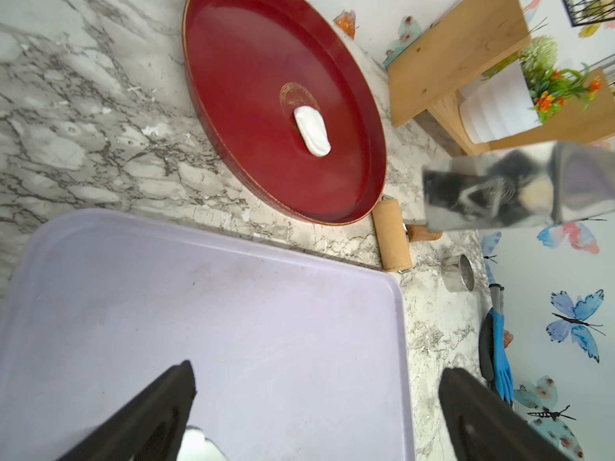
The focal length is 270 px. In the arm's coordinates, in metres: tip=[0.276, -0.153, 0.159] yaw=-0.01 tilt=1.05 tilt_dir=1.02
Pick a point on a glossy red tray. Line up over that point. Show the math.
Glossy red tray: pixel (269, 59)
Where the gripper would land: (184, 359)
Offset right in the picture ≈ 0.042 m
Offset up in the picture ≈ 0.314 m
Picture right, in the arm's axes = (cos(yaw), sin(yaw)) = (cos(-0.01), sin(-0.01)) = (1.000, -0.010)
Picture up, in the arm's axes = (-sin(yaw), cos(yaw)) = (0.010, 1.000)
Move = offset right * picture right + offset up * picture up = 0.042 * (1.000, -0.010) + 0.314 * (0.010, 1.000) = (0.045, 0.314) m
Target = tip + move = (0.276, -0.153) + (0.045, 0.314) = (0.321, 0.161) m
Length of the move = sqrt(0.045^2 + 0.314^2) = 0.317 m
Lined up before the move (within 0.02 m)? 0.317 >= 0.02, so no
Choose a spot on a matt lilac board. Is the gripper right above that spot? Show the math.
Matt lilac board: pixel (134, 294)
Where the gripper would land: (184, 359)
Offset right in the picture ≈ -0.040 m
Offset up in the picture ≈ 0.041 m
Picture right, in the arm's axes = (cos(yaw), sin(yaw)) = (cos(-0.01), sin(-0.01)) = (1.000, -0.010)
Picture up, in the arm's axes = (-sin(yaw), cos(yaw)) = (0.010, 1.000)
Move = offset right * picture right + offset up * picture up = -0.040 * (1.000, -0.010) + 0.041 * (0.010, 1.000) = (-0.040, 0.041) m
Target = tip + move = (0.276, -0.153) + (-0.040, 0.041) = (0.236, -0.112) m
Length of the move = sqrt((-0.040)^2 + 0.041^2) = 0.057 m
Lined up (within 0.02 m)? 0.057 >= 0.02, so no
